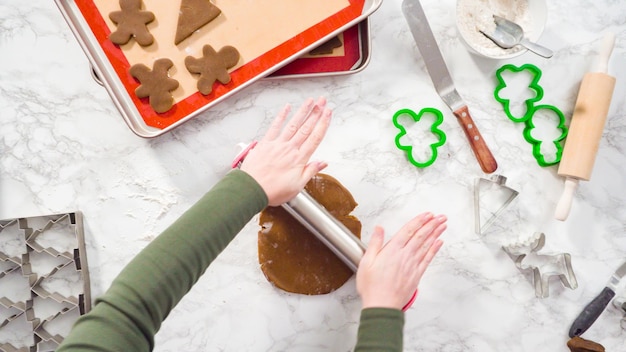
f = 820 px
Quick question, how long is the wooden rolling pin seen at (585, 127)? I need it in m. Reply in plain English.
Answer:
Roughly 0.250m.
how wide the wooden rolling pin seen at (585, 127) is? I need it in m. Reply in plain English.
Answer:
0.040m or so.
For a two-finger grasp, how wide is the stainless steel rolling pin seen at (326, 229)? I need it in m. Reply in plain English.
Answer:
It measures about 0.032m.
